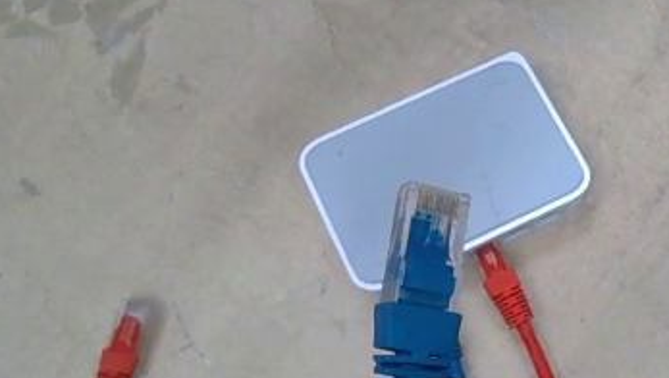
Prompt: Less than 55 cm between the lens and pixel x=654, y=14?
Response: yes

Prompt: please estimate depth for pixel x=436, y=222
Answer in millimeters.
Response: That's 142 mm.

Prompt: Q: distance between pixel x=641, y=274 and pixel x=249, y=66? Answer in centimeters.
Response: Somewhere around 19.5 cm.

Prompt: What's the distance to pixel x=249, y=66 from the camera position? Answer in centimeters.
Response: Estimated at 38.8 cm.

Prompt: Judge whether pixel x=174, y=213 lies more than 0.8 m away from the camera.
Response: no

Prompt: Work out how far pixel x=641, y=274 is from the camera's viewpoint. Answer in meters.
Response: It's about 0.323 m away.

